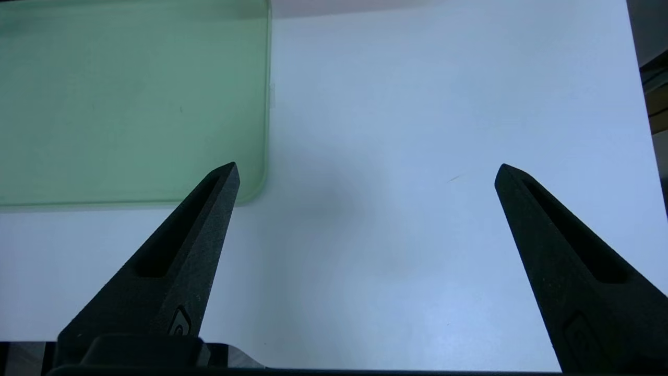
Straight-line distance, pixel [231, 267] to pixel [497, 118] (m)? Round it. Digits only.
0.33
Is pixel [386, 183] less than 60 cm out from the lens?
yes
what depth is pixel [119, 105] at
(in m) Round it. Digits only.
0.40
